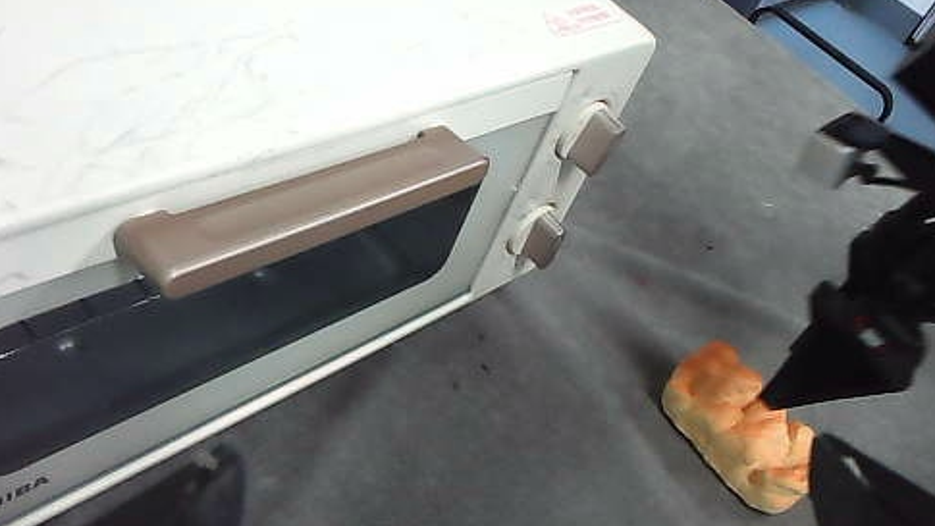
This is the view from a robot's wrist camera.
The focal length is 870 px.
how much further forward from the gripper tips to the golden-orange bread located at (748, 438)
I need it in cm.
32.9cm.

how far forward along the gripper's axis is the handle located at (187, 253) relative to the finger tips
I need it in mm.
137mm.

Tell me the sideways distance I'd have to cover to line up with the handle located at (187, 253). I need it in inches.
Left by 4.0in.

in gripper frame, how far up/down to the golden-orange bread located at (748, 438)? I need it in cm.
Down by 20.3cm.

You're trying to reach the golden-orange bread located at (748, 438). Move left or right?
Right.

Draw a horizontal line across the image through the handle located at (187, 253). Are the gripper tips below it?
Yes.

